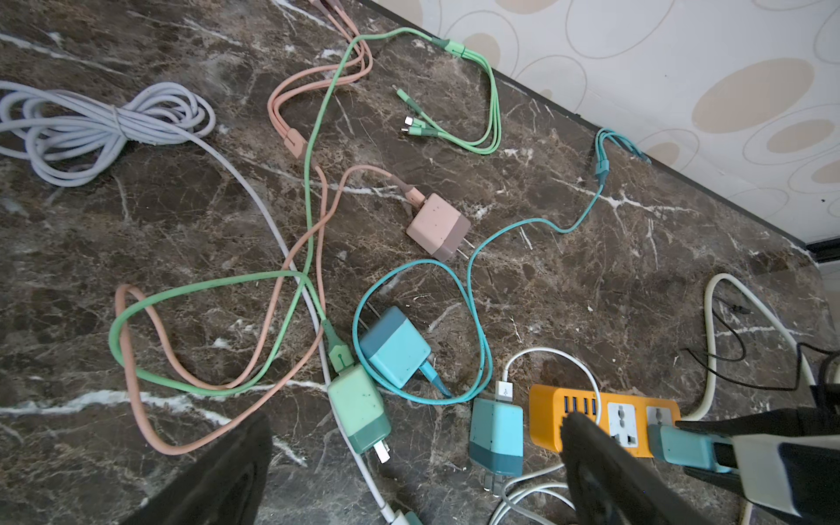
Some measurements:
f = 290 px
### Going 10cm along the direction the fingers point: short of the green charger seen at 359,410 still?
(a) Yes (b) No
b

### Must the jaws be moved left so they line up with the grey coil?
(a) Yes (b) No
a

### what is distance of the blue charger seen at 394,346 to the camera
(a) 35.7cm (b) 22.2cm
b

### tcp to the white USB lead along the approach axis, how far
(a) 41.6cm (b) 5.7cm (c) 21.5cm (d) 11.1cm
d

### For the next grasp on the green charger seen at 359,410, shift left or shift right?
(a) right (b) left
b

### left or right of the jaws: the blue charger seen at 394,346
(a) right (b) left
b

### For alignment with the white USB lead, what lateral step should the arm take?
(a) left by 7.6cm (b) right by 7.6cm
b

### How far away does the pink charger seen at 438,226 sit from the point where this was shot?
(a) 26.0cm (b) 13.2cm
a

